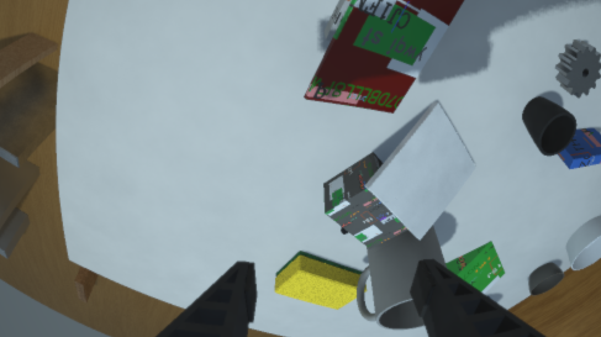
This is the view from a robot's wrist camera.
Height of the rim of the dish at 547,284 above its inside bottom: 0.027 m
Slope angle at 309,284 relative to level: 0°
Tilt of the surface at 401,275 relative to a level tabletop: 90°
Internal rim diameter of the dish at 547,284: 0.073 m
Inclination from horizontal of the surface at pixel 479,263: 22°
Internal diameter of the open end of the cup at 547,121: 0.043 m
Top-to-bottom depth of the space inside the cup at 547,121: 0.034 m
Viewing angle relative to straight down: 39°
